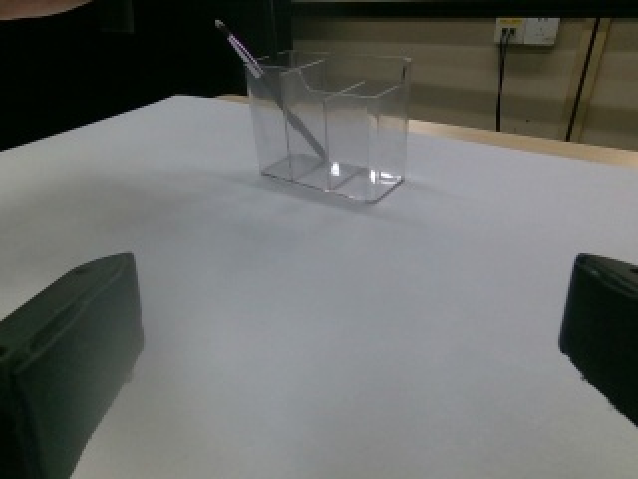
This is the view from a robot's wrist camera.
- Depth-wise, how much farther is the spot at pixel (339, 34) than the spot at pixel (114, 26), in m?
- The spot at pixel (339, 34) is 1.30m farther back.
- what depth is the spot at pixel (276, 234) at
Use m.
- Approximately 0.32m.
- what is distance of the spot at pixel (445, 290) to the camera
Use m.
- 0.25m.
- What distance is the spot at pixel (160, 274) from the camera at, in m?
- I'd say 0.28m.
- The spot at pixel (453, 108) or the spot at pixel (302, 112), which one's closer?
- That's the spot at pixel (302, 112).
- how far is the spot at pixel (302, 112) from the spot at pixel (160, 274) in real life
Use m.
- About 0.16m, straight-line.
